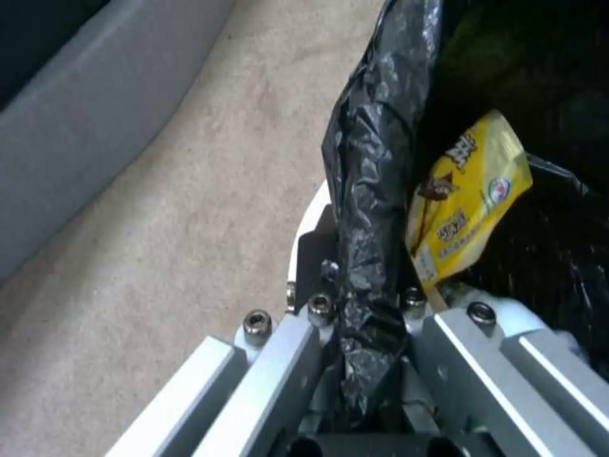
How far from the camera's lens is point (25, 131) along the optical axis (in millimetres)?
442

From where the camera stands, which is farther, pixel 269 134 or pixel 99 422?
pixel 269 134

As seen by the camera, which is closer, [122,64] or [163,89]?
[122,64]

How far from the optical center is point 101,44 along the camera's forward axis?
481 mm

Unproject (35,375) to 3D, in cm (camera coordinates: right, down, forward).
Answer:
(-37.6, 15.2, 43.0)

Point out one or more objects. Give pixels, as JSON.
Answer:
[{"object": "glossy yellow wrapper", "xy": [466, 203]}]

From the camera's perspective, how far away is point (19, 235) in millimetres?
496

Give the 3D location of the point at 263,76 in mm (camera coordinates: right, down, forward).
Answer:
(-85, -243, 651)

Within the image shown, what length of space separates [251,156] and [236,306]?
0.714ft

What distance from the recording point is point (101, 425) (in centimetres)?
38.7

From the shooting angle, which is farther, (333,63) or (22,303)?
(333,63)

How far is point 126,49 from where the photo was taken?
1.691 feet

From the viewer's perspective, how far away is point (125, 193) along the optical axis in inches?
22.15

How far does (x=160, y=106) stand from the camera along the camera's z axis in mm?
610

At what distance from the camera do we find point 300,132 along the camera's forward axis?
0.562 meters

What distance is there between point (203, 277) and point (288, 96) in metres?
0.315

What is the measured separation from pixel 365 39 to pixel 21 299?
2.364 feet

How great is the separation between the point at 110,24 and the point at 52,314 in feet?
1.158
